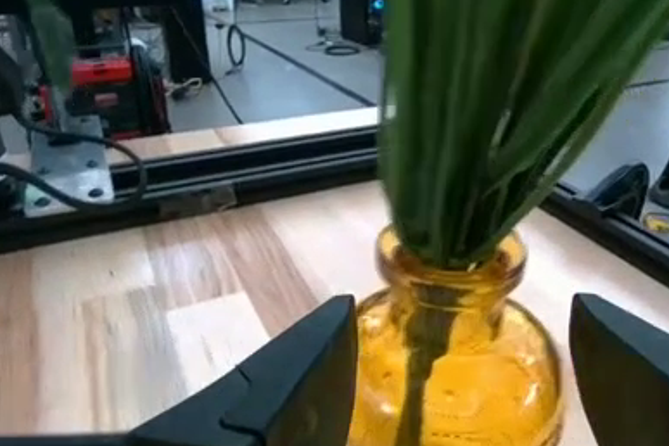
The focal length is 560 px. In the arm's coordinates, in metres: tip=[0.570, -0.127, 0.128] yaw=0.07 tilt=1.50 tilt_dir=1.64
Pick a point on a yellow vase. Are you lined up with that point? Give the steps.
Yellow vase: pixel (455, 379)
Where the gripper would land if it went straight down: (465, 320)
Gap right in the image ≈ -0.002 m
Gap up in the image ≈ -0.002 m
Image right, in the arm's axes = (cos(yaw), sin(yaw)) = (cos(0.07), sin(0.07)) = (0.998, 0.070)
Image up, in the arm's axes = (-sin(yaw), cos(yaw)) = (-0.070, 0.998)
Move = gap right · image right + gap up · image up = -0.002 · (0.998, 0.070) + (-0.002) · (-0.070, 0.998) = (-0.002, -0.002) m
Goal = tip + move = (0.570, -0.127) + (-0.002, -0.002) = (0.568, -0.129) m
Distance to move = √((-0.002)² + (-0.002)²) = 0.003 m
Lined up (within 0.02 m)? 0.003 < 0.02, so yes
